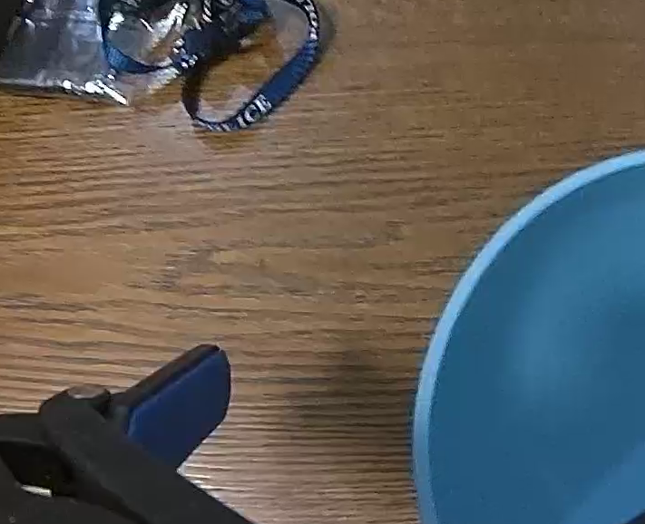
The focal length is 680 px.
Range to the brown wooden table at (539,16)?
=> Around 10.0 in
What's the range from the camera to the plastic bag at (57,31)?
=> Around 10.3 in
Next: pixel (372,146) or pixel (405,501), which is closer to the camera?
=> Pixel (405,501)
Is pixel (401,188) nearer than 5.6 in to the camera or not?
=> Nope
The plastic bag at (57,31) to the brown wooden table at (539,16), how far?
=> Around 8.0 in
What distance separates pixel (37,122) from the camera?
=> Around 10.3 in
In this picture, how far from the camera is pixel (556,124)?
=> Around 9.3 in
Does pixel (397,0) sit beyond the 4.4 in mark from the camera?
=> Yep
